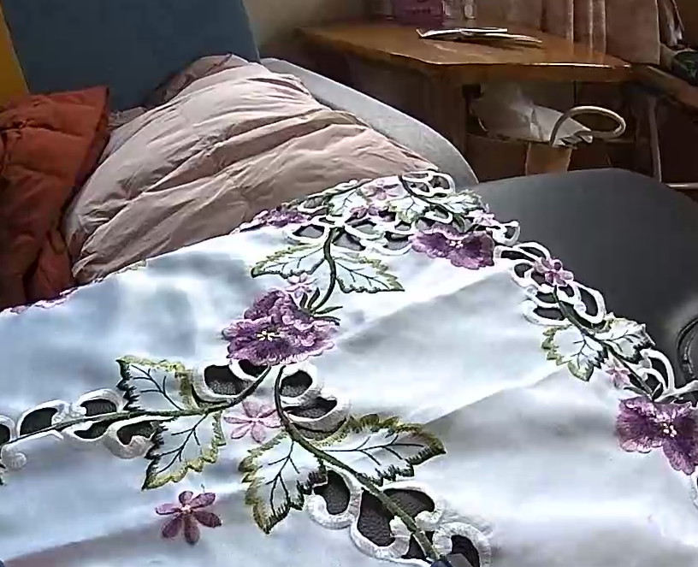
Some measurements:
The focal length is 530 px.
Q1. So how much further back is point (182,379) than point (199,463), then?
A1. About 42 millimetres

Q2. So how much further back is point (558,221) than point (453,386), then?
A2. About 140 millimetres

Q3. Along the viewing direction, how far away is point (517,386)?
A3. About 266 millimetres

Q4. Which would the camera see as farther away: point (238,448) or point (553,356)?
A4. Point (553,356)

